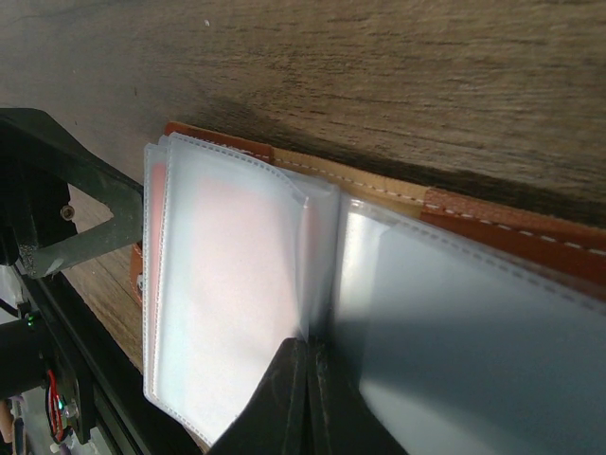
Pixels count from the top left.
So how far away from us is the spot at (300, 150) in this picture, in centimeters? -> 9.4
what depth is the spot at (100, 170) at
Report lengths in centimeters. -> 11.7
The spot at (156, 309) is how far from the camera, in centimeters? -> 12.2
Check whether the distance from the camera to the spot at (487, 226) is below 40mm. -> nope
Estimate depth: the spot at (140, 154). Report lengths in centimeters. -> 16.0
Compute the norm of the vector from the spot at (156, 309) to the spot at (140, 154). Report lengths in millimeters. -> 74
